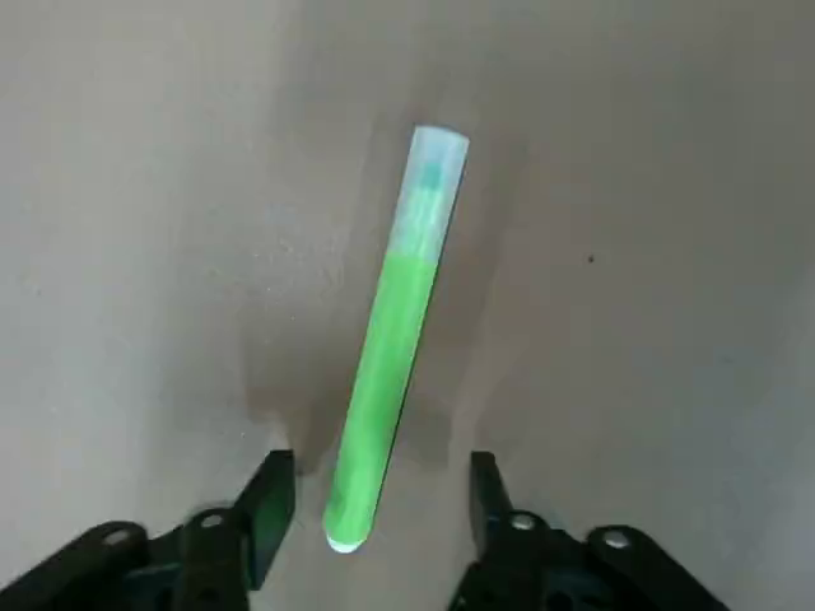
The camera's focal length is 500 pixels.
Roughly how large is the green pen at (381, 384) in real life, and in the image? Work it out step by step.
True size ~ 12.9 cm
Edge pixels: (342, 551), (443, 129)
Apparent size = sqrt((443 - 342)**2 + (551 - 129)**2) = 434 px
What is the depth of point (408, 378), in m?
0.149
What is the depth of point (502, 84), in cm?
13.3
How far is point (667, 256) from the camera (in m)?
0.144
